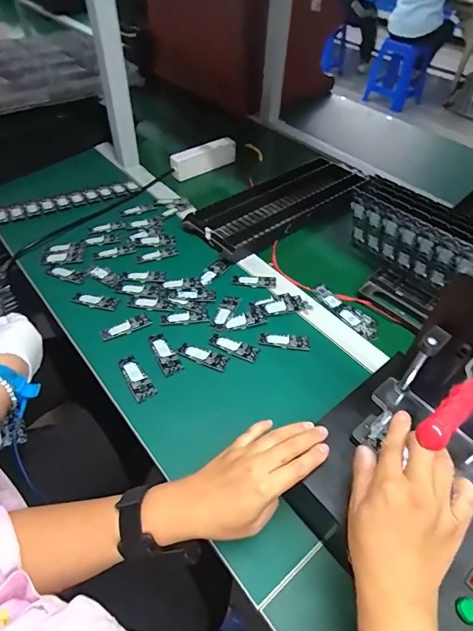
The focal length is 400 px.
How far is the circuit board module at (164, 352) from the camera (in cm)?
55.1
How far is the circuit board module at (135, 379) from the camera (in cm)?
52.4
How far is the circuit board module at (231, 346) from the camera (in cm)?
56.1
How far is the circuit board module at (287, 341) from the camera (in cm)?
57.2
